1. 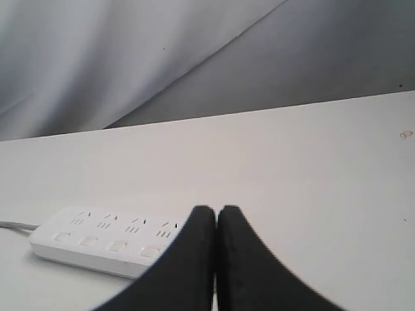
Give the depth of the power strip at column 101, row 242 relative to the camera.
approximately 17.4 inches
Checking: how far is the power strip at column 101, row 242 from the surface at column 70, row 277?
approximately 1.9 inches
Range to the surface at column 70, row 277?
approximately 17.4 inches
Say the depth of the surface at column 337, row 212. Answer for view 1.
approximately 17.0 inches
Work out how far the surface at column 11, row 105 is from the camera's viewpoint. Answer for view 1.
approximately 43.2 inches
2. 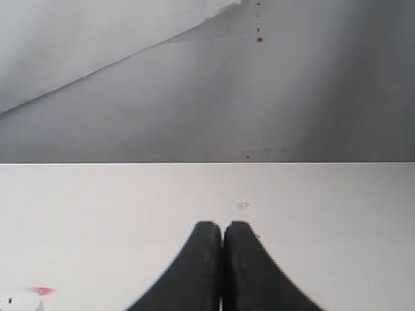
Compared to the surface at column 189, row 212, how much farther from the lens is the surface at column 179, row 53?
approximately 11.0 inches
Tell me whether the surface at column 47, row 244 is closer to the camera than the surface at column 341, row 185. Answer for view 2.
yes
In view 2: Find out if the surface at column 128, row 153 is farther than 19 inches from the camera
yes
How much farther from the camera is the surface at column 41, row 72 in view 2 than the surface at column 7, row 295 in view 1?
17.7 inches
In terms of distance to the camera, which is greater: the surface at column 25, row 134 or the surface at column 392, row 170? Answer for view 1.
the surface at column 25, row 134
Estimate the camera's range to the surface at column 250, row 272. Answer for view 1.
approximately 3.2 inches
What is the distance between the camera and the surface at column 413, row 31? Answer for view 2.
approximately 32.5 inches
